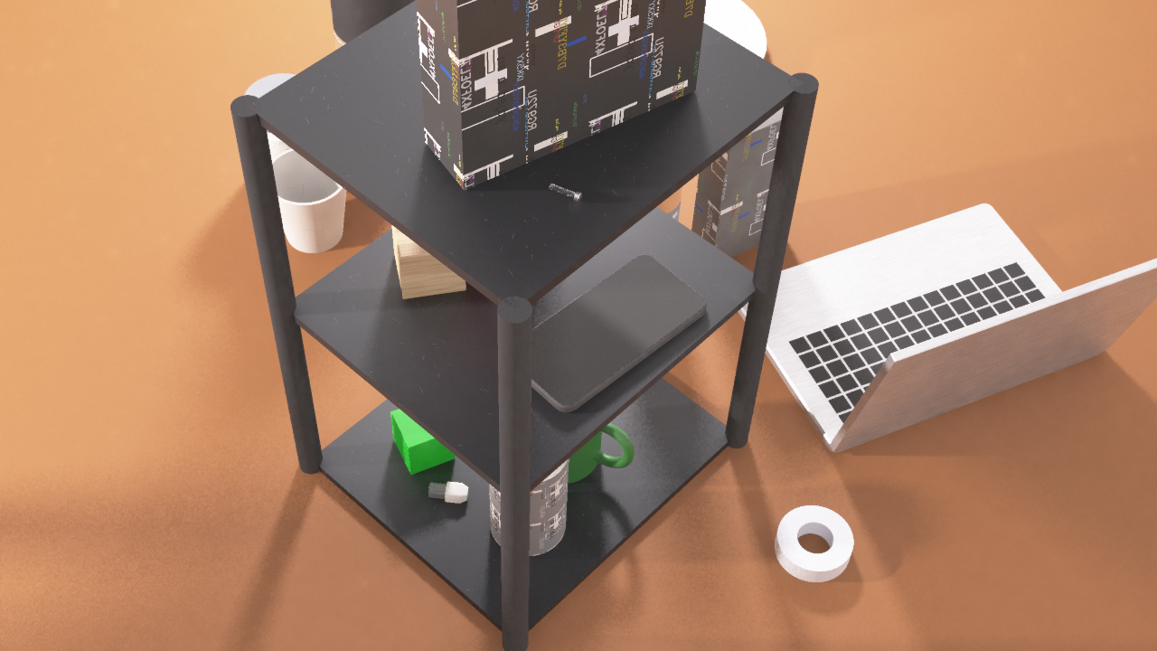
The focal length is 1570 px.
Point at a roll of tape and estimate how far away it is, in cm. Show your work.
Position in the image: (806, 560)
Endpoints: (776, 534), (851, 553)
Size in the image = sqrt((851 - 776)^2 + (553 - 534)^2) = 77 px
Actual size ≈ 6.6 cm
Distance = focal length * actual size / size in the image = 1570 * 6.6 / 77 = 134.6 cm
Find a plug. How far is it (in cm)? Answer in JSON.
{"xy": [449, 492], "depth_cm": 138.1}
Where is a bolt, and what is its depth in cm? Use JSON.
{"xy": [567, 192], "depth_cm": 102.9}
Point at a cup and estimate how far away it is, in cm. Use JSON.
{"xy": [308, 218], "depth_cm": 152.5}
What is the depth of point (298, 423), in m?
1.352
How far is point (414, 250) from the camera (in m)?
1.218
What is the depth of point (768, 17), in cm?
182.9
